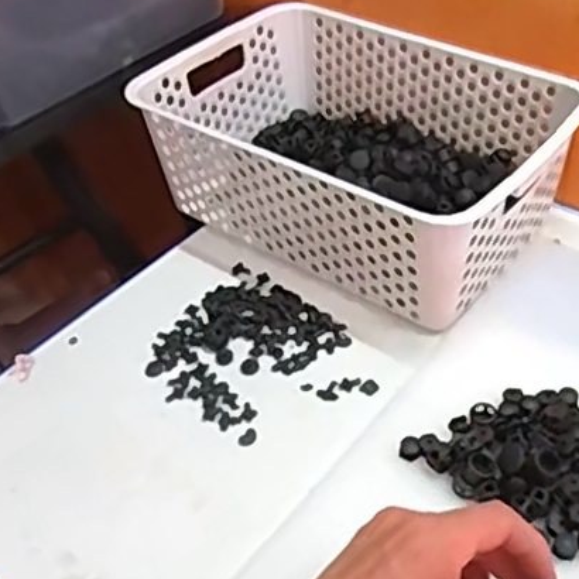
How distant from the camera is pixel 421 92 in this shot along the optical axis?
2.280ft

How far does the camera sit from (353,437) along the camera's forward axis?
51.1 centimetres

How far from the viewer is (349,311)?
1.953 feet

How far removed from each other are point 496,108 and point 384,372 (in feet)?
0.82

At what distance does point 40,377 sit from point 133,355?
0.216 feet

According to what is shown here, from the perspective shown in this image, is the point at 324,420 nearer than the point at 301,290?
Yes

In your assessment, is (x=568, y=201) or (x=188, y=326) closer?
(x=188, y=326)

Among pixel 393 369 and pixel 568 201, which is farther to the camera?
pixel 568 201

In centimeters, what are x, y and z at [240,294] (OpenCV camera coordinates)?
(-3.6, 0.4, 62.5)

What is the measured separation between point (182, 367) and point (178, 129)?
187mm

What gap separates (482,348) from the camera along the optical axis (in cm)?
54.5

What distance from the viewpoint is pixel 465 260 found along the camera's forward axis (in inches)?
20.95

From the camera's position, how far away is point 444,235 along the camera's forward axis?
50.4 centimetres

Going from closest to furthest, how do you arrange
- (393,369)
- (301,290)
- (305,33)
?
(393,369), (301,290), (305,33)

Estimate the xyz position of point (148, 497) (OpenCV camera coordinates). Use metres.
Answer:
(-0.083, 0.124, 0.500)

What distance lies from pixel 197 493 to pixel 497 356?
210 mm

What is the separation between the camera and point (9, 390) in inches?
23.01

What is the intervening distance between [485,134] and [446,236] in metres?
0.20

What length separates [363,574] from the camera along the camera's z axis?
358 mm

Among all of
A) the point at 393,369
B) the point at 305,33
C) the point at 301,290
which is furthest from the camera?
the point at 305,33

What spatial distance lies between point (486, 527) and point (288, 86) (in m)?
0.51

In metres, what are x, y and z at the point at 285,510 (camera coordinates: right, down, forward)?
(-0.002, 0.126, 0.474)

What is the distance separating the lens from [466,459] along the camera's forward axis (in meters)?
0.46
